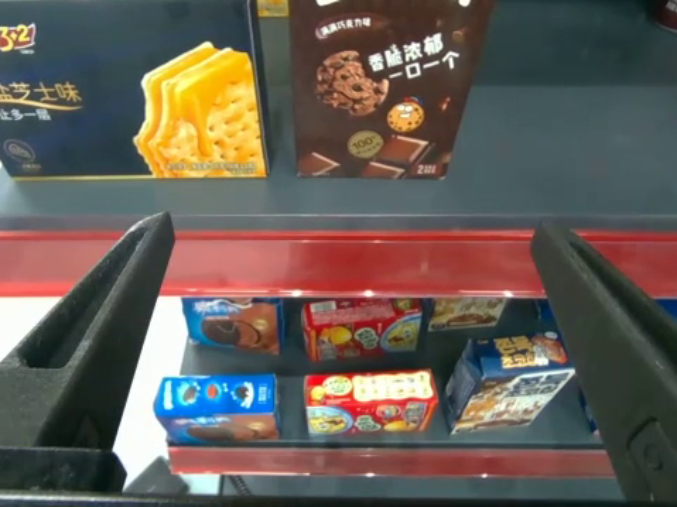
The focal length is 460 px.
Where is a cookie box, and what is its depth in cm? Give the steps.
Position in the image: (212, 408)
Endpoints: (154, 410), (276, 407)
Apparent size = √((276 − 154)² + (410 − 407)²) = 122 px
Actual size ≈ 13.9 cm
Distance = focal length × actual size ÷ apparent size = 460 × 13.9 ÷ 122 = 52.4 cm
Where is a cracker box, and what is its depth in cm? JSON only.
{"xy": [106, 85], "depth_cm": 24.9}
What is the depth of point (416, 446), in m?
0.569
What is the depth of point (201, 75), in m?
0.244
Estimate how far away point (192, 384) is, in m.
0.547
